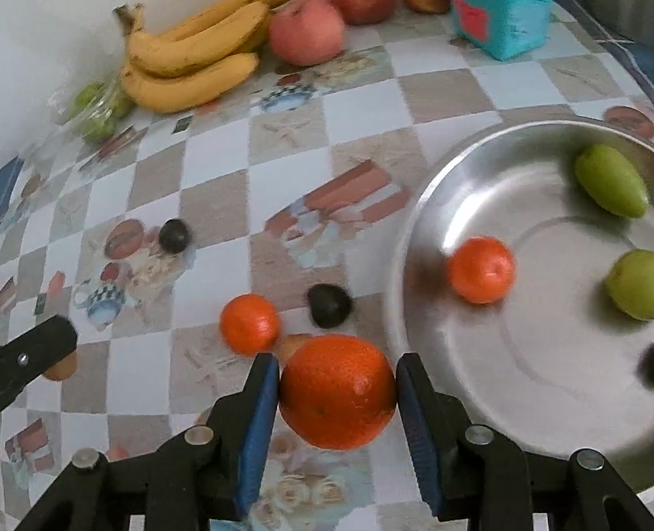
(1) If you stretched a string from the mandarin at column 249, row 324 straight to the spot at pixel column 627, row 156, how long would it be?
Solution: Approximately 26.8 centimetres
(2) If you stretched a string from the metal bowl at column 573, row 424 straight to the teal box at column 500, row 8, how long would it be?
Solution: Approximately 29.8 centimetres
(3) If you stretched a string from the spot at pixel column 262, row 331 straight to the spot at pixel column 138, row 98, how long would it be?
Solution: Approximately 31.7 centimetres
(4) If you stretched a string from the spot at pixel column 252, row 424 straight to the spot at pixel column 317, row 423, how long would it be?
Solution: Approximately 3.3 centimetres
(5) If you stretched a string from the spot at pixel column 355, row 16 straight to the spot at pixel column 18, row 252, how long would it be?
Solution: Approximately 48.8 centimetres
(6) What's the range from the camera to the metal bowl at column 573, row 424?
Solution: Approximately 16.4 centimetres
